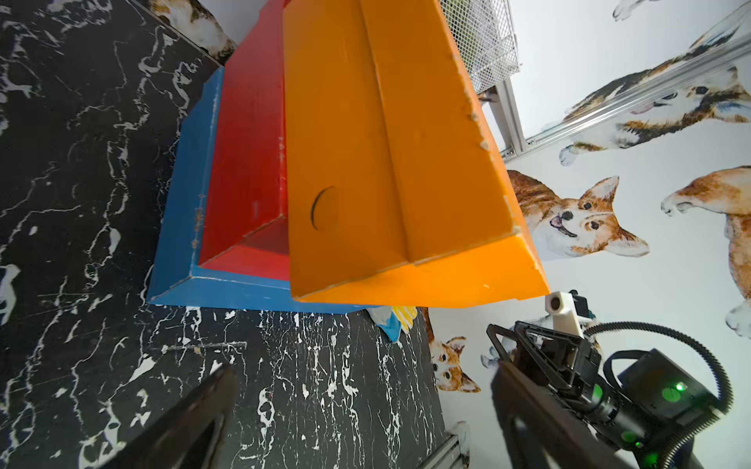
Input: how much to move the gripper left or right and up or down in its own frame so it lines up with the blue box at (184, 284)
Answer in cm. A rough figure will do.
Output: It's 16cm left and 6cm down.
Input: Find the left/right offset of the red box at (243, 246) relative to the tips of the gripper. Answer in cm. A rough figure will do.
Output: Just about 9cm left.
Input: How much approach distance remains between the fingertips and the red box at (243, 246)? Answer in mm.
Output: Close to 107mm.
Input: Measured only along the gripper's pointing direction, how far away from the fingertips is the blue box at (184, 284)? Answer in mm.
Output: Still 127mm.
